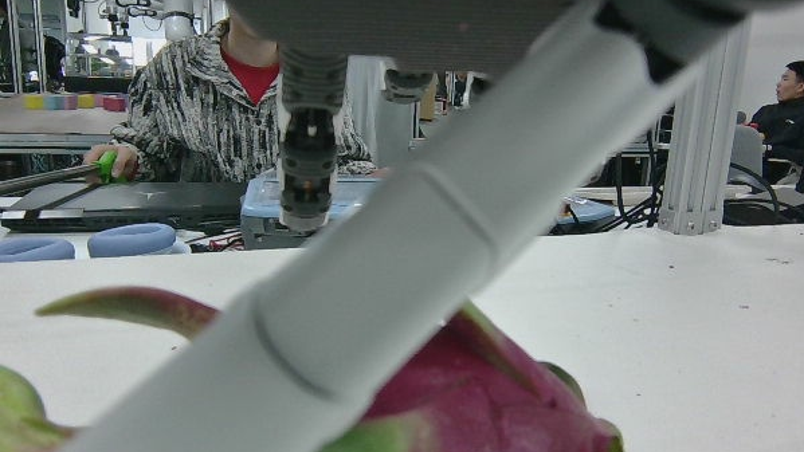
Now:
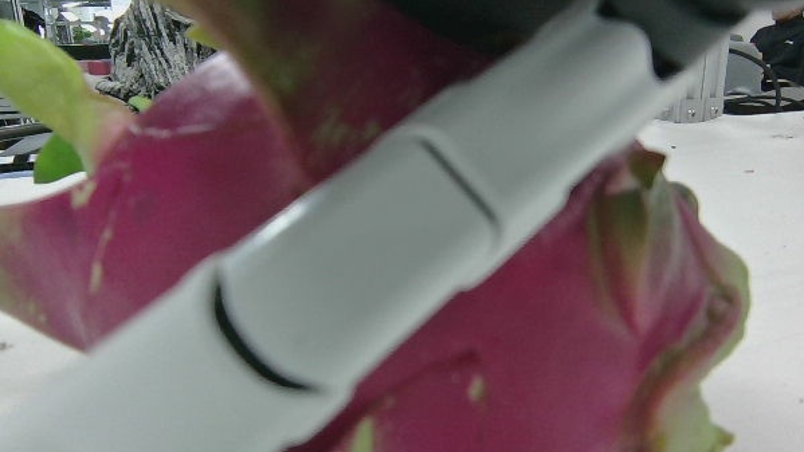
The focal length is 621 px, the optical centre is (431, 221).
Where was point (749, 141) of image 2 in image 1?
[746, 264]
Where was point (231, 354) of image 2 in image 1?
moved
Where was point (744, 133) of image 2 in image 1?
[742, 252]
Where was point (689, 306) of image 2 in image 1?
out of view
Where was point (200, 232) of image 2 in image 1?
out of view
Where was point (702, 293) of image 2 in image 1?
out of view
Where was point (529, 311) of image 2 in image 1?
out of view
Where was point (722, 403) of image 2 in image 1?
out of view
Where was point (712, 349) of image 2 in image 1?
out of view
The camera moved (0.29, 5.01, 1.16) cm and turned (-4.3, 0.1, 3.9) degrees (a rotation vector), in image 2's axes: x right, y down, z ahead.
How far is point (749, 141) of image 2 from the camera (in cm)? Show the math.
In image 1: (746, 264)
Lens distortion: small
Corrected for the turn = (746, 264) rotated by (4.3, -0.1, -3.9) degrees = (745, 196)
Parallax in y = 196 - 141 = 55 px
Pixels from centre = 196 - 221 = -25 px
Depth = (focal length × move down - pixels from centre × move ahead) / parallax = (621 × 5.01 - (-25) × 1.16) / 55 = (3111.21 - (-29)) / 55 = 3140.21 / 55 = 57.1 cm
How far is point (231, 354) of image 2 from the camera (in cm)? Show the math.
In image 1: it moved, so can't triangulate
Depth by eye ≈ 6.1 cm
